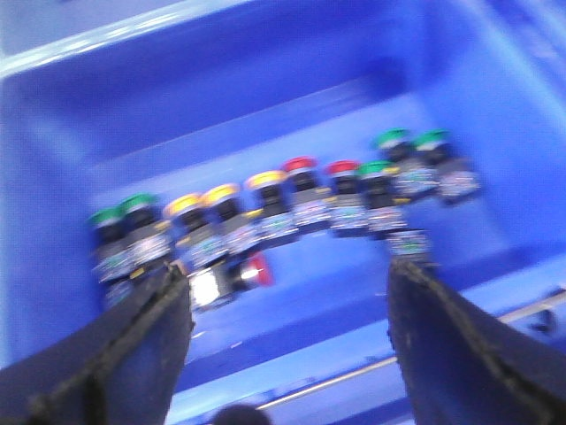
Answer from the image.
Say the depth of point (180, 315).
10.8 centimeters

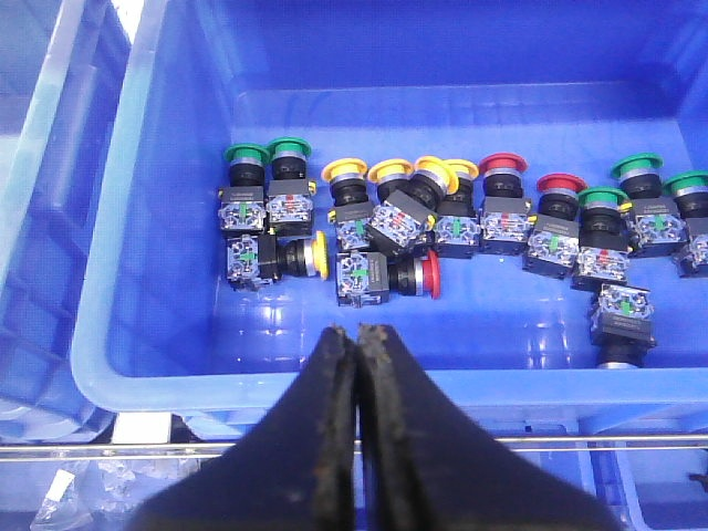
Say the depth of point (211, 208).
41.7 centimeters

